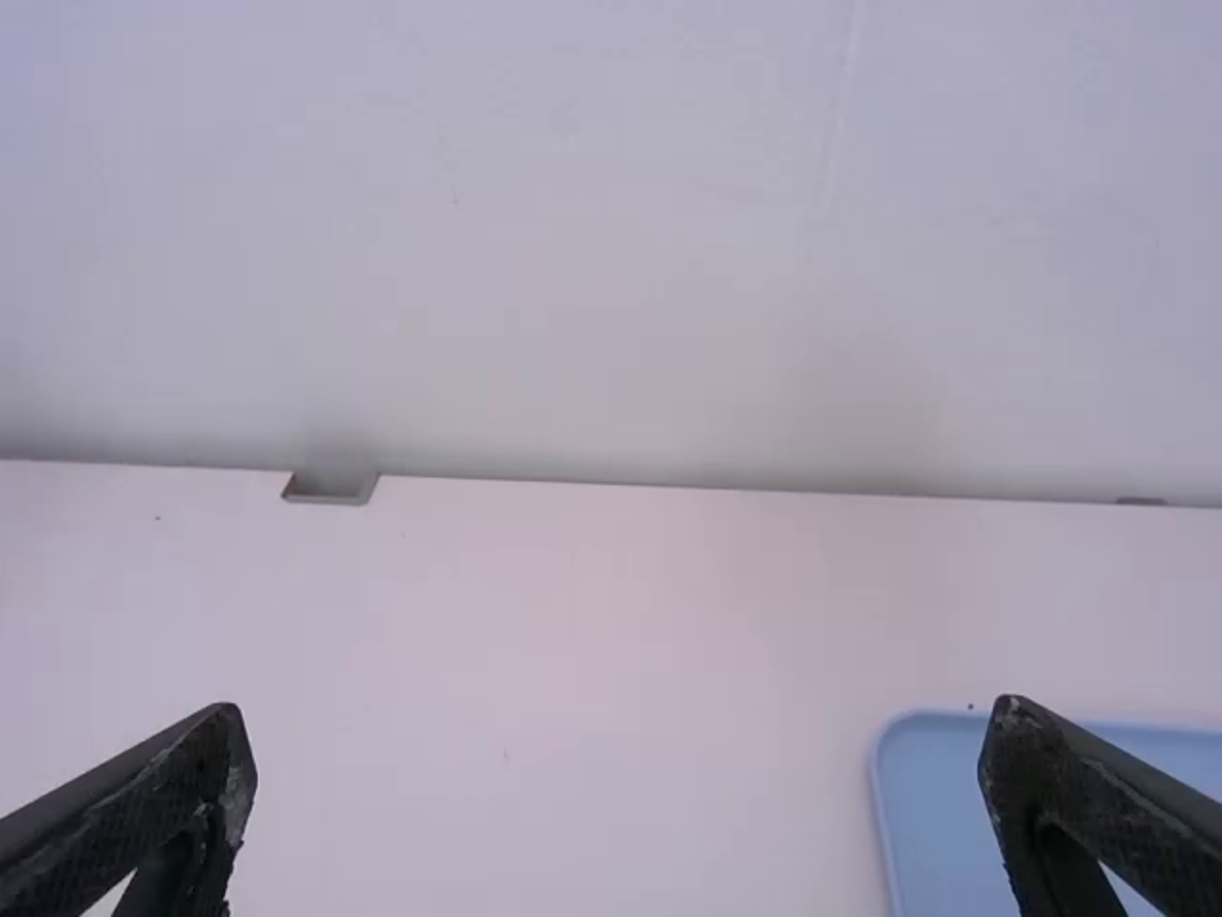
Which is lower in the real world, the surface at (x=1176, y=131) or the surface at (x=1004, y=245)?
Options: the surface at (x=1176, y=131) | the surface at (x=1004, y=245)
the surface at (x=1004, y=245)
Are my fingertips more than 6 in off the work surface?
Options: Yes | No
Yes
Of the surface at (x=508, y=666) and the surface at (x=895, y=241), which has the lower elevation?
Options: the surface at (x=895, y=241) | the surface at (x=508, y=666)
the surface at (x=508, y=666)
